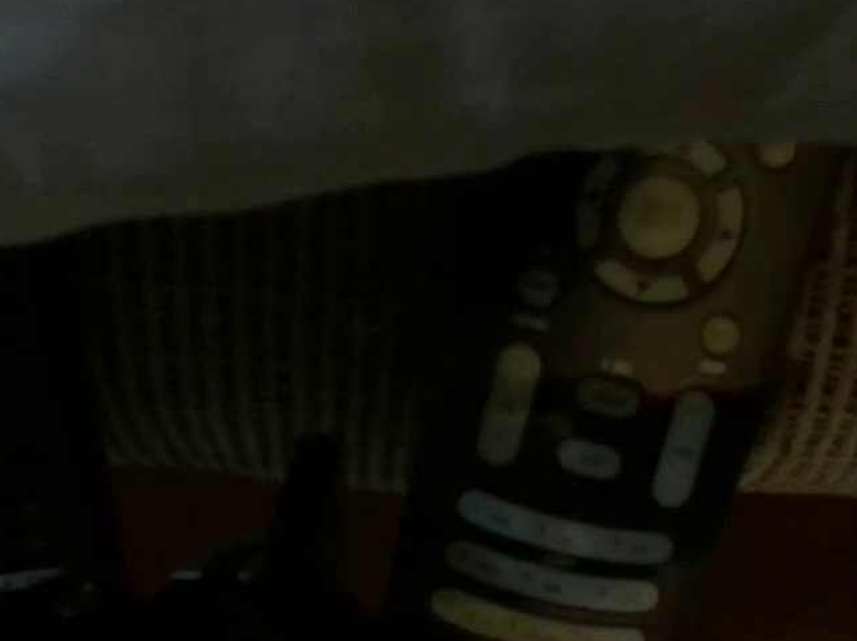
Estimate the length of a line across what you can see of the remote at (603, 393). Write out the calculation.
Real span ≈ 4.7 cm
Opposite edges: (466, 351), (754, 441)
Apparent span = √((754 − 466)² + (441 − 351)²) = 302 px
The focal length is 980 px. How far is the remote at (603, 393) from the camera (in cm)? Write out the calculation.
Depth = focal length × real span / apparent span = 980 × 4.7 / 302 = 15.3 cm
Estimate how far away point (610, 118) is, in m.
0.09
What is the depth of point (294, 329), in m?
0.17
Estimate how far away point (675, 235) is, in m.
0.14
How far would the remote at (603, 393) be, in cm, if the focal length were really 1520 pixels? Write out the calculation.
Depth = focal length × real span / apparent span = 1520 × 4.7 / 302 = 23.7 cm
